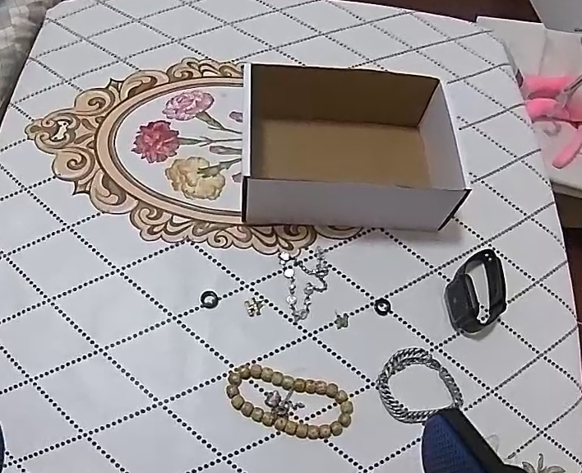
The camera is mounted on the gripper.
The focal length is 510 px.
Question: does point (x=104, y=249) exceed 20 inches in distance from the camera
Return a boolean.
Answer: false

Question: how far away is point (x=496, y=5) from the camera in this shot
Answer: Looks like 135.7 centimetres.

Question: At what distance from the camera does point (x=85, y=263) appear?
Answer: It's about 39.6 centimetres away.

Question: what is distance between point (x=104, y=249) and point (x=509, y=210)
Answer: About 38.1 centimetres.

